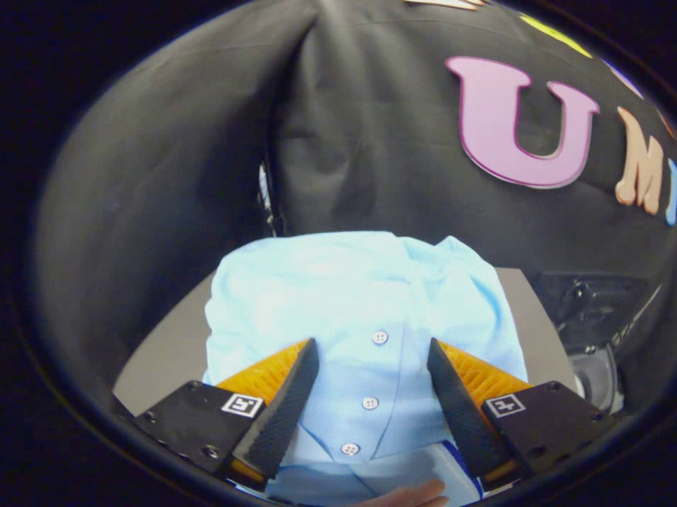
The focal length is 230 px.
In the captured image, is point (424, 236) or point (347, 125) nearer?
point (347, 125)

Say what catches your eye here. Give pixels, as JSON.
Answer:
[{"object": "grey table", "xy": [165, 352]}, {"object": "shirt", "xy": [352, 310]}]

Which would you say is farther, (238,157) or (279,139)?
(279,139)

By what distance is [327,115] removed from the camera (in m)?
0.345

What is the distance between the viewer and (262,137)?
339mm

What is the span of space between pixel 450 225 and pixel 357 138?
265 mm

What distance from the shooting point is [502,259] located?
415mm

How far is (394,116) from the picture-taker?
12.99 inches

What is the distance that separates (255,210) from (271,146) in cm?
14.4

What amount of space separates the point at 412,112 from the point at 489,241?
1.086ft

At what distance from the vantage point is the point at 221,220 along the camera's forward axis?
322mm

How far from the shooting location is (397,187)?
41.0 cm

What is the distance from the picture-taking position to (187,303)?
0.696 ft

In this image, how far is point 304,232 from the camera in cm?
48.1

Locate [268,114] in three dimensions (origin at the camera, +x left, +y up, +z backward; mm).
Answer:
(133, 269, -312)

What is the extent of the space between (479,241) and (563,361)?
0.360 meters

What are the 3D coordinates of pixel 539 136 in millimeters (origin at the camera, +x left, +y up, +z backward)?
(-340, 255, -241)

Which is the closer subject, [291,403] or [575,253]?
[291,403]
